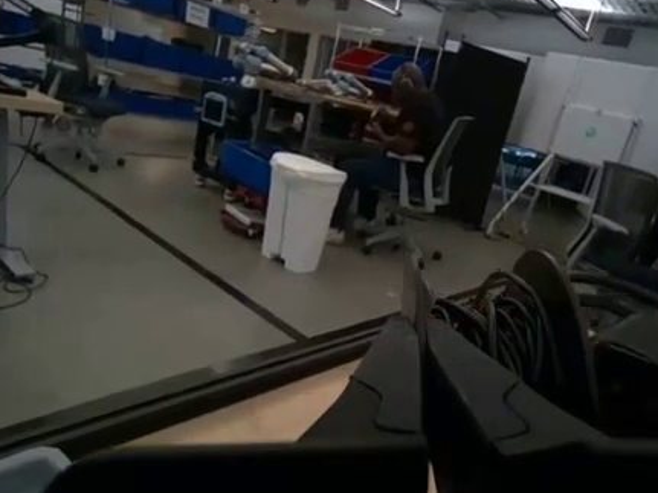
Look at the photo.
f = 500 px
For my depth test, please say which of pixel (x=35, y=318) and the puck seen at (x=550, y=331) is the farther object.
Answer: Pixel (x=35, y=318).
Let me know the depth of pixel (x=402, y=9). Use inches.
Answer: 221.1 in.
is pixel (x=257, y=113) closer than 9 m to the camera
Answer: Yes.
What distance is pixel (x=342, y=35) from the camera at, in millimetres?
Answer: 5593 mm.
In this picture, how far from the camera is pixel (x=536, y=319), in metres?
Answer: 0.124 m.
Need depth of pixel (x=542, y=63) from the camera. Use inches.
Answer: 184.9 in.
